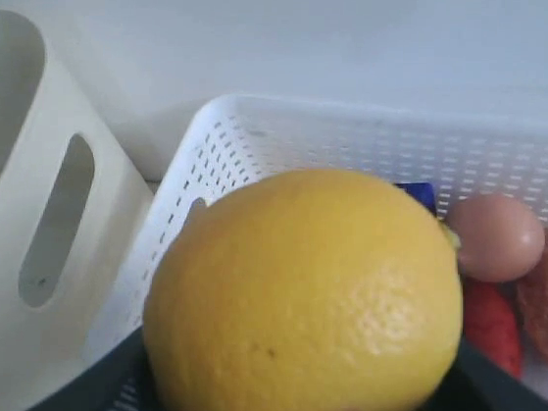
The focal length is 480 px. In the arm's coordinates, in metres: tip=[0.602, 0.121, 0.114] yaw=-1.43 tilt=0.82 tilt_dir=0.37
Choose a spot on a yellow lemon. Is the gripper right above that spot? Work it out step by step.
Yellow lemon: at (303, 315)
Where the gripper would land: (297, 352)
Error right in the image: about 0.011 m
Error up in the image: about -0.003 m
Image right, in the arm's axes = (cos(yaw), sin(yaw)) = (cos(-1.43), sin(-1.43)) = (0.140, -0.990)
Image up, in the arm's axes = (-sin(yaw), cos(yaw)) = (0.990, 0.140)
Move = error right * image right + error up * image up = 0.011 * (0.140, -0.990) + (-0.003) * (0.990, 0.140) = (-0.001, -0.011) m
Goal = tip + move = (0.602, 0.121) + (-0.001, -0.011) = (0.601, 0.110) m
Length of the move = sqrt((-0.001)^2 + (-0.011)^2) = 0.011 m
Lined up (within 0.02 m)? 0.011 < 0.02, so yes
